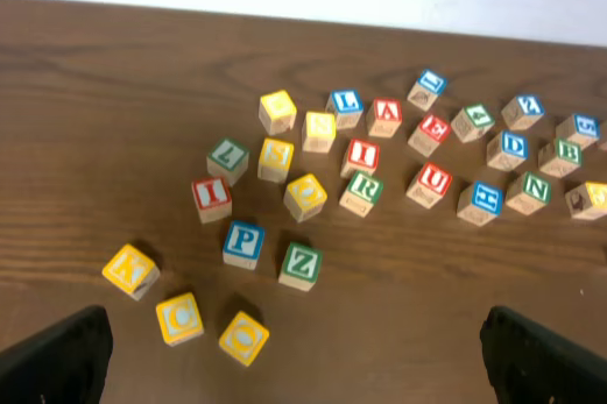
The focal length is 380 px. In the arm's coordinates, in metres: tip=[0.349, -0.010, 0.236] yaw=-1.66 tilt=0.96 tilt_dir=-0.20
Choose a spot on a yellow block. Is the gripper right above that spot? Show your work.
Yellow block: at (245, 338)
Going straight down, the gripper lands at: (243, 375)
Gap right in the image ≈ -0.001 m
Gap up in the image ≈ 0.025 m
Image right, in the arm's axes = (cos(yaw), sin(yaw)) = (cos(-1.66), sin(-1.66)) = (-0.089, -0.996)
Image up, in the arm's axes = (-sin(yaw), cos(yaw)) = (0.996, -0.089)
Move = gap right × image right + gap up × image up = -0.001 × (-0.089, -0.996) + 0.025 × (0.996, -0.089) = (0.025, -0.001) m
Target = tip + move = (0.349, -0.010) + (0.025, -0.001) = (0.374, -0.011) m
Length of the move = √(0.025² + (-0.001)²) = 0.025 m
Lined up (within 0.02 m)? 0.025 ≥ 0.02, so no
